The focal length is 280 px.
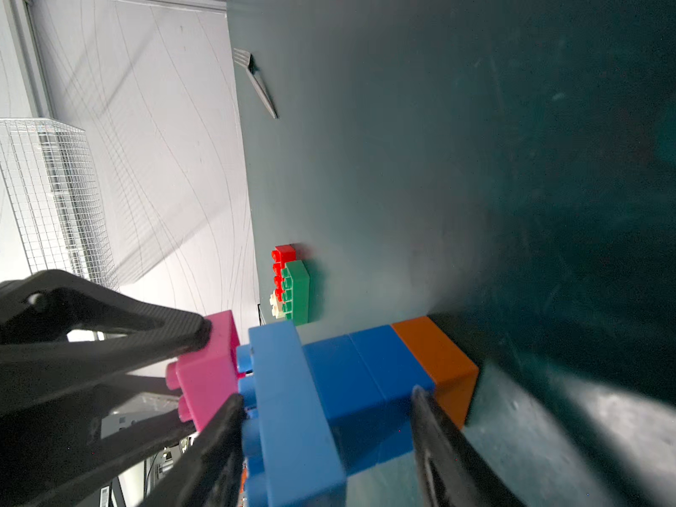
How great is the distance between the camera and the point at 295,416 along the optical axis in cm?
7.6

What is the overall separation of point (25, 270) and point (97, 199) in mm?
234

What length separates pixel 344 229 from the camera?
0.191 metres

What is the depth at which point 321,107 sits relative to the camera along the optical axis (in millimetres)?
207

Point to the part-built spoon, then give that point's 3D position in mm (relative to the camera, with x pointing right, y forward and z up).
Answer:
[348, 390], at (3, 93, -41)

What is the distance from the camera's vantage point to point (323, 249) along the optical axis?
0.230 metres

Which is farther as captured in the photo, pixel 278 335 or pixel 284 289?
pixel 284 289

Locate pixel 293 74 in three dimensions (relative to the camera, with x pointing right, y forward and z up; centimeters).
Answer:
(-4.1, 25.4, 15.1)

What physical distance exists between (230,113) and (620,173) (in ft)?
2.854

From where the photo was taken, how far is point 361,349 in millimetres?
110

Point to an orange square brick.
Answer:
(437, 351)

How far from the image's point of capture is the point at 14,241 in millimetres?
639

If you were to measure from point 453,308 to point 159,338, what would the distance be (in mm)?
112

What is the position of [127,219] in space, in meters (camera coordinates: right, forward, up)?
(-0.597, 0.759, 0.088)

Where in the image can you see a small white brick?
(276, 307)

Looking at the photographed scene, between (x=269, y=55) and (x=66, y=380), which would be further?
(x=269, y=55)

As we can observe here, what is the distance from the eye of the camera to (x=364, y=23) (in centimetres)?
14.8

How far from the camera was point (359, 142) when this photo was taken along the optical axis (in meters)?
0.165

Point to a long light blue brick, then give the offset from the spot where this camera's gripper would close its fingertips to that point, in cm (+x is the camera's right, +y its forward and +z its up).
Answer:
(283, 394), offset (-1.0, -1.3, 1.1)

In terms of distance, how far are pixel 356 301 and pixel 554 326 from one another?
0.114 meters

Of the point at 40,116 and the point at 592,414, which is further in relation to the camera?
the point at 40,116
